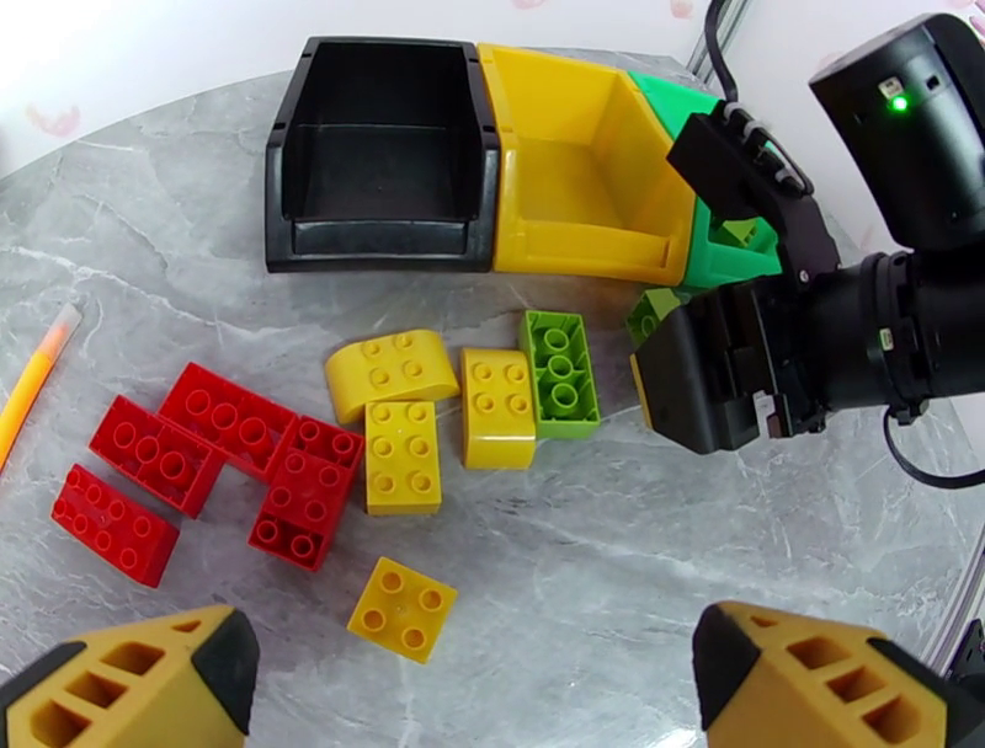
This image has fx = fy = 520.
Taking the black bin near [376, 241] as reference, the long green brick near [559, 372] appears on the right side in the photo.
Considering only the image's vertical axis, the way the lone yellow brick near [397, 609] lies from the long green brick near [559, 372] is down.
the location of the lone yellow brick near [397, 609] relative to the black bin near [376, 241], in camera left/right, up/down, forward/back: 23 mm right, 154 mm down and 82 mm back
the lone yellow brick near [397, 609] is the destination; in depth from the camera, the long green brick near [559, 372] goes closer
